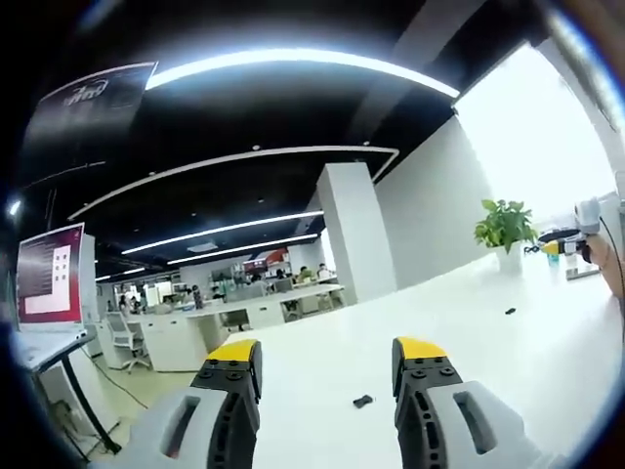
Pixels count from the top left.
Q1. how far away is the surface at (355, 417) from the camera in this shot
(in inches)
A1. 8.8 in.

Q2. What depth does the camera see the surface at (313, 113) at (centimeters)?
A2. 186.1 cm.

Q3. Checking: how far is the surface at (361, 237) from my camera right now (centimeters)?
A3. 273.5 cm.

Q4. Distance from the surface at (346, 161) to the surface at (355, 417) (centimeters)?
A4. 308.4 cm.

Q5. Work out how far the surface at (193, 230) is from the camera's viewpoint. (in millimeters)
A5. 3792 mm.

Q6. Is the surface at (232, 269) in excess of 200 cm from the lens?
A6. Yes.

